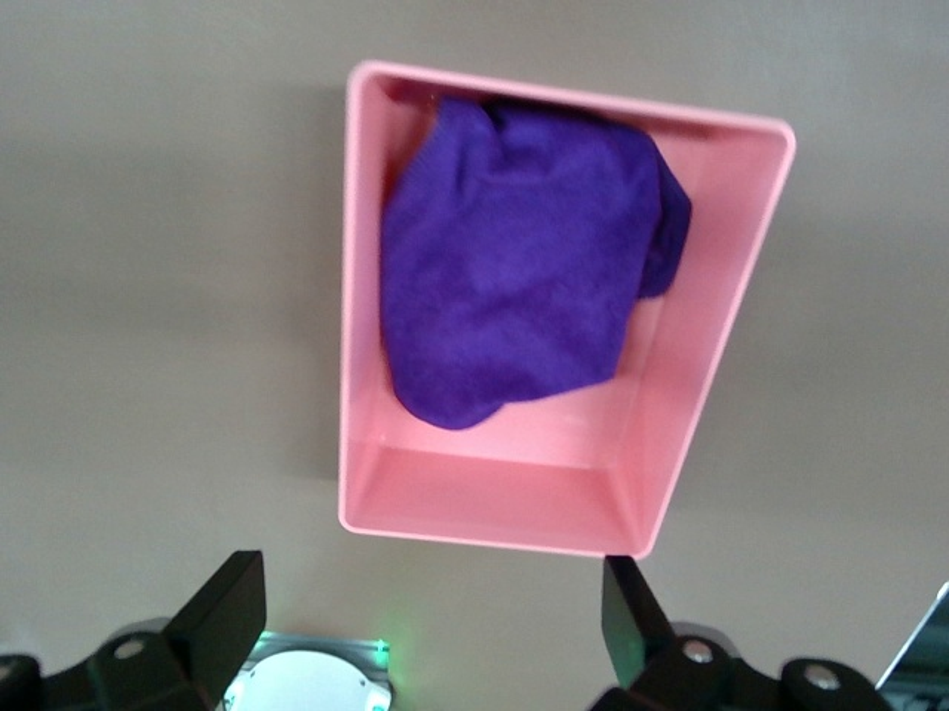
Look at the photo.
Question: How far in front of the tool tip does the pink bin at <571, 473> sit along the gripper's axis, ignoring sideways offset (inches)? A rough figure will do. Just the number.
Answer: 14

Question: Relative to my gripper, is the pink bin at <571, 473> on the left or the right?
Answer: right

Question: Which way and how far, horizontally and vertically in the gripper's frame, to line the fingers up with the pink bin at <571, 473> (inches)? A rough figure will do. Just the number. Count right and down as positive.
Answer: 4, 3

